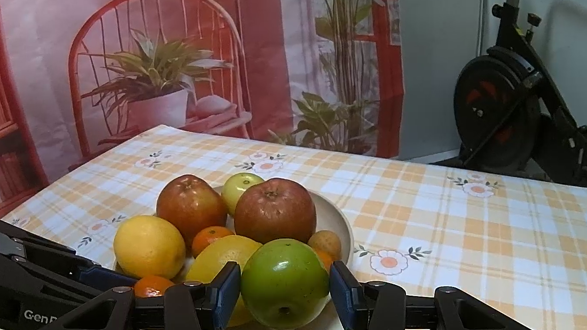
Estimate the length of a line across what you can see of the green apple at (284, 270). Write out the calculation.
True size ≈ 4.2 cm
Opposite edges: (284, 238), (284, 328)
Size in pixels = 328 - 238 = 90 px
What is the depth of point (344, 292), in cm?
11.1
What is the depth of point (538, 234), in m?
0.24
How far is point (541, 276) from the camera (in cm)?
20.0
